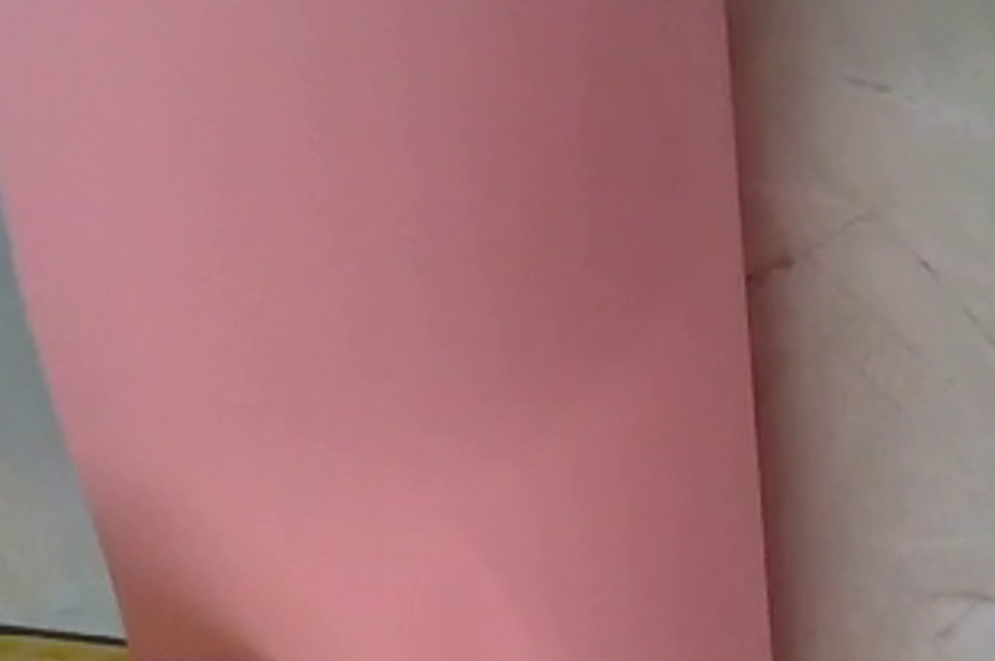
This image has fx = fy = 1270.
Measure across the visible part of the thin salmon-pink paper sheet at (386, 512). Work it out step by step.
Real size ~ 9.0 cm
Edge pixels: (104, 532), (754, 486)
Size in pixels = sqrt((754 - 104)**2 + (532 - 486)**2) = 652 px
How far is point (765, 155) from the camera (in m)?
0.15
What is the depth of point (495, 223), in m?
0.15
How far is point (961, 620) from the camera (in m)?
0.15
